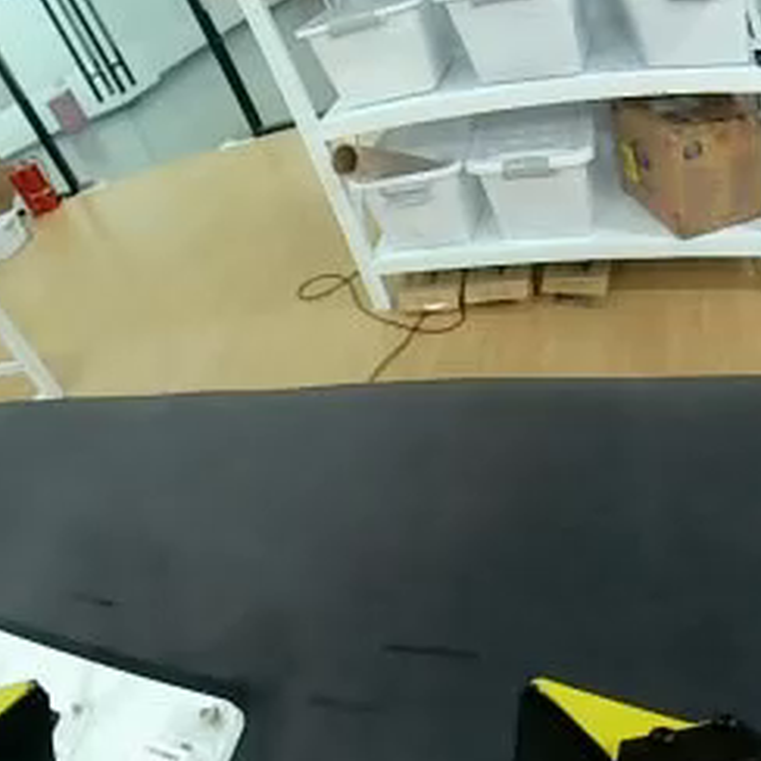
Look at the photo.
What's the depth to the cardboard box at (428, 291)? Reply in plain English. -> Close to 1.688 m.
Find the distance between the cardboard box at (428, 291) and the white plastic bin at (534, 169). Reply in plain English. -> Approximately 0.463 m.
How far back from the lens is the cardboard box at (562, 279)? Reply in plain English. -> Around 1.477 m.
